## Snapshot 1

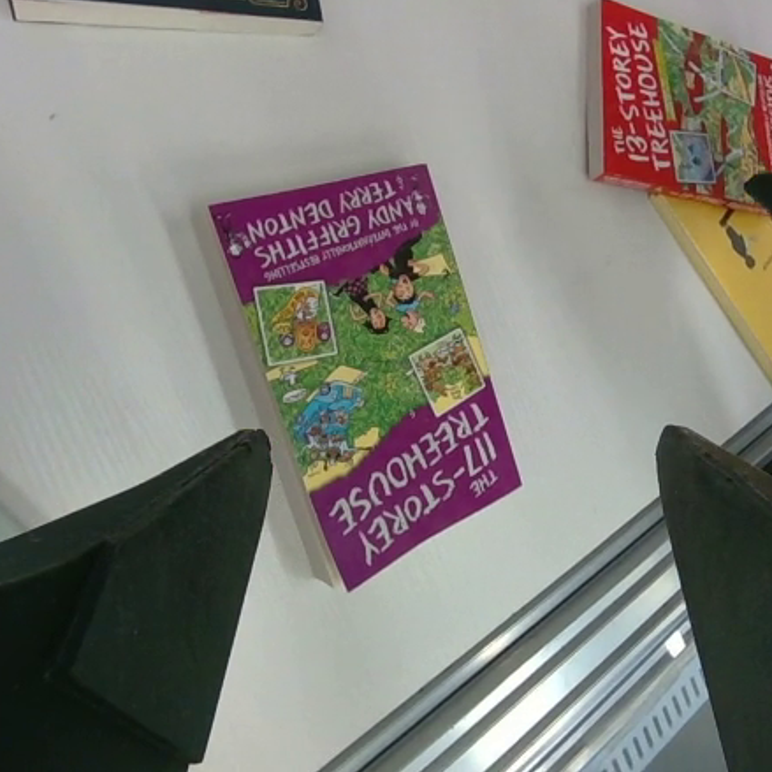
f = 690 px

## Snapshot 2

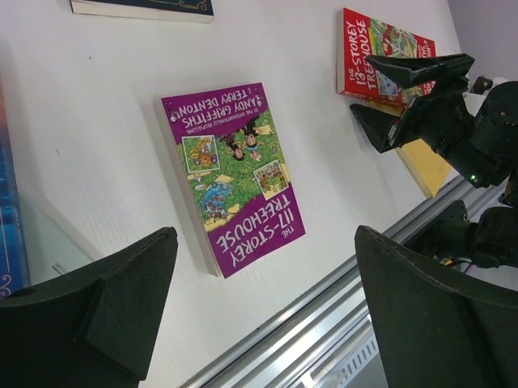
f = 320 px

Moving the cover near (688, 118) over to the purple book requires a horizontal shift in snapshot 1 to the left.
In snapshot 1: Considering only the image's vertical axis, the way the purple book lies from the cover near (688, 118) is down.
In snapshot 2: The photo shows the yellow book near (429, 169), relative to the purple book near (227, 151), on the right.
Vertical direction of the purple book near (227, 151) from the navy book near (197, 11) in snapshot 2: down
